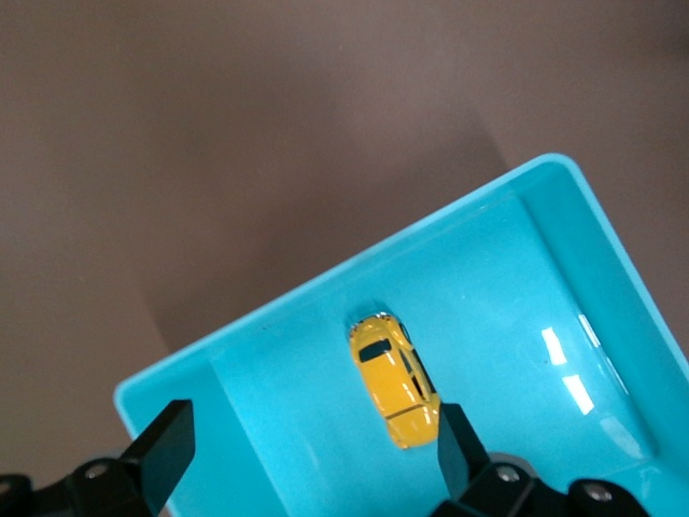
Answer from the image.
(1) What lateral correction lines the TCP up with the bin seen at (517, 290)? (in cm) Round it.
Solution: Right 14 cm
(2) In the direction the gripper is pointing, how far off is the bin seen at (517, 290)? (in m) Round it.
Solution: 0.15 m
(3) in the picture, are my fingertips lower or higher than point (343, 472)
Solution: Higher
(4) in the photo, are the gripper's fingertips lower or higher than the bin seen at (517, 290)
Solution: Lower
